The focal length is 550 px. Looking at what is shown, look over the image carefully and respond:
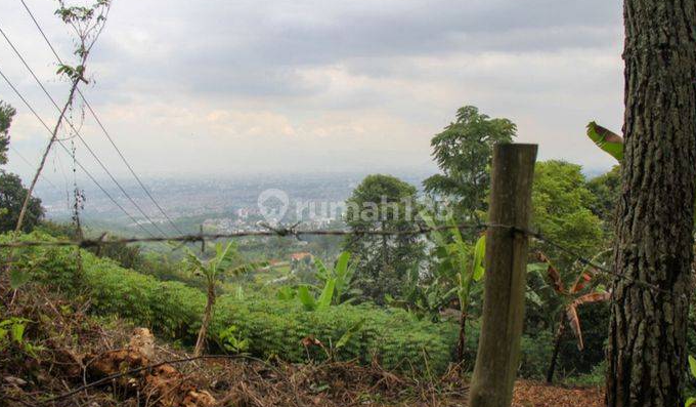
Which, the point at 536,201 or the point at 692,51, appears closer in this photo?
the point at 692,51

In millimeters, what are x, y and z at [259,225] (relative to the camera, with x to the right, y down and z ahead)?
(-357, 87, 2213)

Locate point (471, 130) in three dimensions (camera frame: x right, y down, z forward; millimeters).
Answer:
(3684, -2168, 16300)

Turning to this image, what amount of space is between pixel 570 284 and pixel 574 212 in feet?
10.8

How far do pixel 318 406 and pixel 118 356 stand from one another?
1333 mm

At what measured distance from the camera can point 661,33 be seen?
2690 millimetres

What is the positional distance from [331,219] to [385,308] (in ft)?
26.4

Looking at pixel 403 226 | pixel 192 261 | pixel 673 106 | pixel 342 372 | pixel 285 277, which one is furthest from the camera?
pixel 403 226

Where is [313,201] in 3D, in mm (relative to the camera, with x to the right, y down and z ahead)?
(-1357, -80, 21724)

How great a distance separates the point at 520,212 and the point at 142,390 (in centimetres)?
241

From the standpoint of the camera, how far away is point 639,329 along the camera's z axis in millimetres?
2646

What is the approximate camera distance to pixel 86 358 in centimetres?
339

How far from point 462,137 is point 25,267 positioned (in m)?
13.5

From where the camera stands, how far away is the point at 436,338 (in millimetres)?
6411

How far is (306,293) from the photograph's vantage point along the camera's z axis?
8.29 m

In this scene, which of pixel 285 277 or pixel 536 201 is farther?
pixel 285 277

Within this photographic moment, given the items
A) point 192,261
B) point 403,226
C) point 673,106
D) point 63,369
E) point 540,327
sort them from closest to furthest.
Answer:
1. point 673,106
2. point 63,369
3. point 192,261
4. point 540,327
5. point 403,226

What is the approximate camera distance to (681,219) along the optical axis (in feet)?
8.68

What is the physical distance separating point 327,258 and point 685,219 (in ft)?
30.7

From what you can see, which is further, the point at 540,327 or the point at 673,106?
the point at 540,327

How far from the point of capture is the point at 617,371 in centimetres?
273

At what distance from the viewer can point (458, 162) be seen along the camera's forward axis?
16.1 m

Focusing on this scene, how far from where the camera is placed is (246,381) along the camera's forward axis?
3646 millimetres
